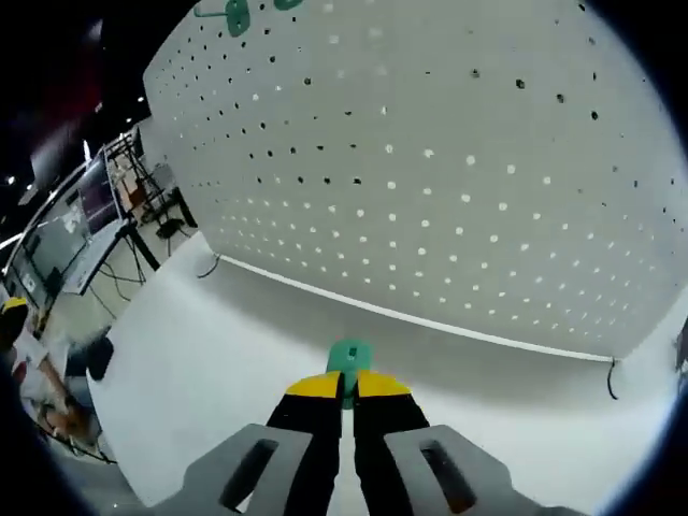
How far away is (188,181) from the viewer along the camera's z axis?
25.4 centimetres

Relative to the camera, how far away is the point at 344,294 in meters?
0.264

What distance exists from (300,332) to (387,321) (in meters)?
0.099

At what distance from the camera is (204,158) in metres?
0.206

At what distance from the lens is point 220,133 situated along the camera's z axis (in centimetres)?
17.1

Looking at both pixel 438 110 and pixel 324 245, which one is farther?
pixel 324 245

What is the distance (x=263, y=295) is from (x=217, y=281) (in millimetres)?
106

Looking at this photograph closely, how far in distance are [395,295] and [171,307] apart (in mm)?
362

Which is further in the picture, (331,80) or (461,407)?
(461,407)

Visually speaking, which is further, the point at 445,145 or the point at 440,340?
the point at 440,340

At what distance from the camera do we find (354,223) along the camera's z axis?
0.604 ft

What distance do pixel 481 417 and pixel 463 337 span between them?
3.61 inches

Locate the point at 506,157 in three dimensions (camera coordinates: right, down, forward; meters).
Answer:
(0.090, -0.061, 0.094)

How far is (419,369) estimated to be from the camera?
0.655 feet

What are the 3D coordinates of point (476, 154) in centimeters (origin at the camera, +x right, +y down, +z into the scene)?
(7.4, -6.4, 10.3)

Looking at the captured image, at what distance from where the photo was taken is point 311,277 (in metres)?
0.273

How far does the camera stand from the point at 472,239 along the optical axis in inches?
5.62

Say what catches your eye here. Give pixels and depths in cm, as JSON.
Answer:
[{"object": "pegboard", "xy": [450, 172], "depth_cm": 11.9}]
